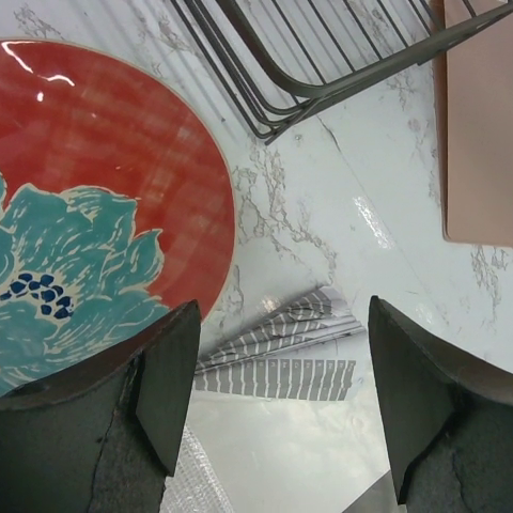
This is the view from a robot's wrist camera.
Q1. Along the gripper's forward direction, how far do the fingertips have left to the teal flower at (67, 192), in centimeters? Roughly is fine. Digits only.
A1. 12

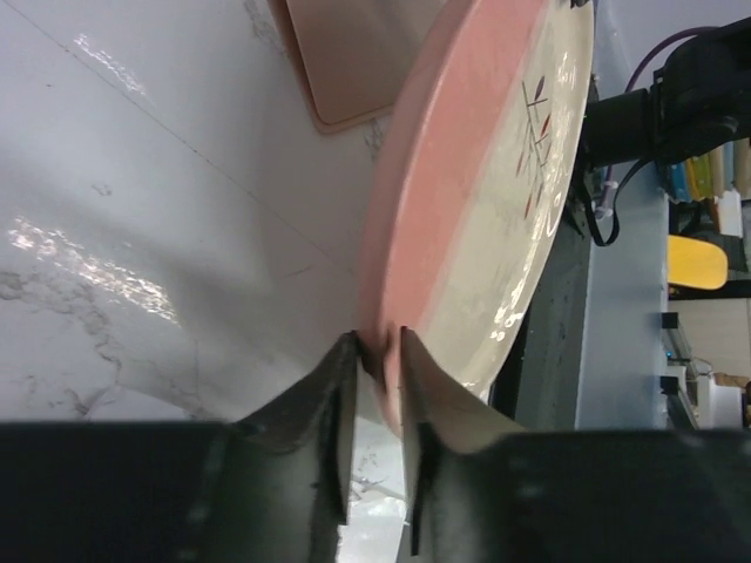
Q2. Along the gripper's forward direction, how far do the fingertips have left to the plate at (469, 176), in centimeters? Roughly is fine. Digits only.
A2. 6

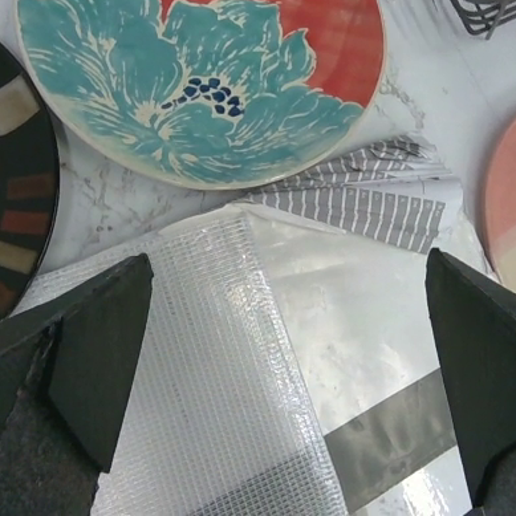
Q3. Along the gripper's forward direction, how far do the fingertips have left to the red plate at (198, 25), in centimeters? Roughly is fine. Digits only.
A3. 21

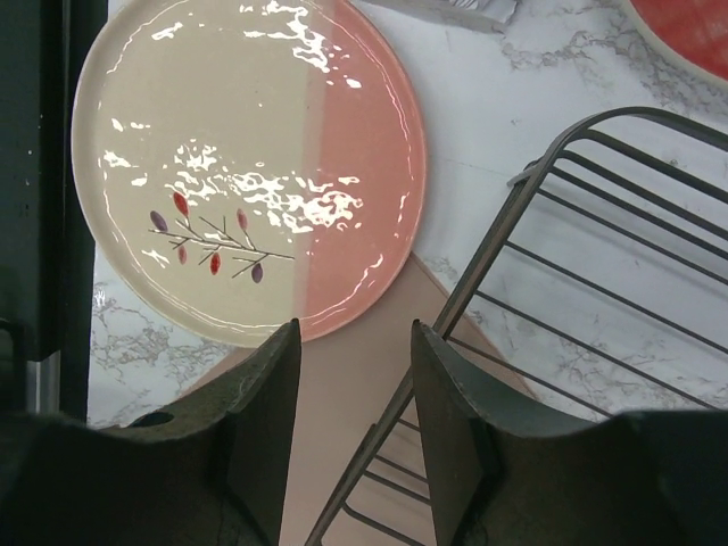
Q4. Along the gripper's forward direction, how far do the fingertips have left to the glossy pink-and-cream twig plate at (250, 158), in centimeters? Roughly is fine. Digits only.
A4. 13

